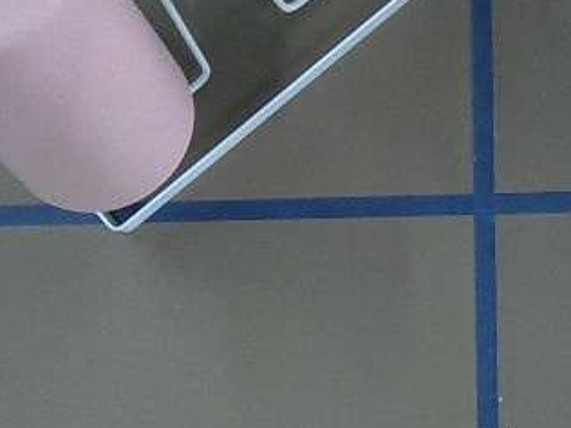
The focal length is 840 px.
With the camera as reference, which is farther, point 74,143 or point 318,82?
point 318,82

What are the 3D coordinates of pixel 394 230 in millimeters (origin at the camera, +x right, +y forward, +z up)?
(53, 409, -8)

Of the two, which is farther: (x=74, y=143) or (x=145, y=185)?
(x=145, y=185)

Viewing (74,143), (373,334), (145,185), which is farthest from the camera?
(373,334)

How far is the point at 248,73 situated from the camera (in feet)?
1.40

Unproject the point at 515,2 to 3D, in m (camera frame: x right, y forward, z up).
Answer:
(0.114, 0.418, 0.104)

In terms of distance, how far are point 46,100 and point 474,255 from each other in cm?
22.0

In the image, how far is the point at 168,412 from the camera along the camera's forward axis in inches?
16.17

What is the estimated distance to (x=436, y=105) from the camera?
0.41m

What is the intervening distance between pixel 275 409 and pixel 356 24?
193 millimetres

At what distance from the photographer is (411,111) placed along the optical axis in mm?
417

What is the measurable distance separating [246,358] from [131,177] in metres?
0.14

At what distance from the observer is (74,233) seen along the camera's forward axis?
0.43 meters

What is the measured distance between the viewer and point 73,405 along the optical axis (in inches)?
16.40

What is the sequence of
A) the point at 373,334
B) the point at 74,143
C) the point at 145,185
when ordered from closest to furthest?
the point at 74,143, the point at 145,185, the point at 373,334

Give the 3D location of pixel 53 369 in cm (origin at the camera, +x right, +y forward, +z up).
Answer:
(-11.4, 41.9, -7.7)

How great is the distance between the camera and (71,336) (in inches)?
16.54

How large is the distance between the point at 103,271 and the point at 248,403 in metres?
0.10

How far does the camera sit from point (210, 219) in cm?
41.9

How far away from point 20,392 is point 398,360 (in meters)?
0.19

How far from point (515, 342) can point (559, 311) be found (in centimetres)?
2.6

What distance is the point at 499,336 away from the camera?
1.298ft

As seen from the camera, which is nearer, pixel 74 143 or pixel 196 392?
pixel 74 143
